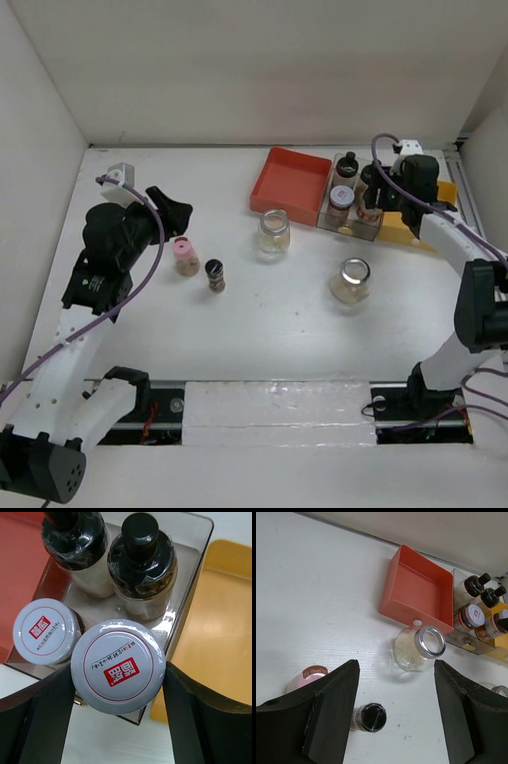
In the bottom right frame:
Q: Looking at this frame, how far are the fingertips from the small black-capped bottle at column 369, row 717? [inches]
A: Something like 6.8 inches.
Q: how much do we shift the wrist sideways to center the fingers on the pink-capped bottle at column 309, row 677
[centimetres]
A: 11.7 centimetres left to line up with the pink-capped bottle at column 309, row 677.
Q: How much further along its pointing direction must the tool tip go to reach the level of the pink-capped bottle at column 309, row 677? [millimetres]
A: I'd say 48 millimetres.
